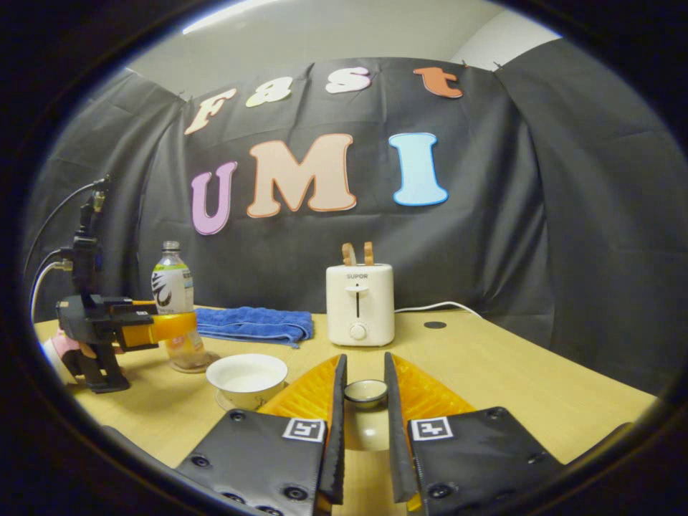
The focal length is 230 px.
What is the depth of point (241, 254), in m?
0.768
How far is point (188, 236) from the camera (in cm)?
78.4
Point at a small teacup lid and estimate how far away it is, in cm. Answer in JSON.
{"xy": [365, 391], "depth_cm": 11.0}
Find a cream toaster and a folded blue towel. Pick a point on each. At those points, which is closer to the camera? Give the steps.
Cream toaster: at (360, 301), depth ≈ 42.5 cm
Folded blue towel: at (254, 324), depth ≈ 46.9 cm
Comparison: 42.5 < 46.9
Closer: cream toaster
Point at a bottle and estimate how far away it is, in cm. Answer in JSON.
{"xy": [171, 287], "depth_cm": 23.5}
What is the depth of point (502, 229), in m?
0.683
